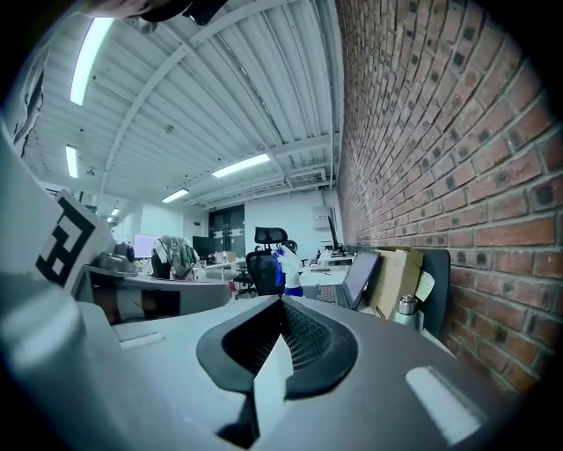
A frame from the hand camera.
distance from camera to point [366, 142] (feet): 2.9
distance from camera to point [360, 229] (feet): 4.8
distance from camera to point [265, 284] (feet): 3.0
distance from camera to point [332, 272] (feet): 3.8
distance from camera to point [325, 238] (feet): 10.4
distance from camera to point [209, 160] (feet): 7.7
point [332, 252] depth value (feet): 4.9
distance between point [360, 229] and point [325, 238] (feet): 5.7
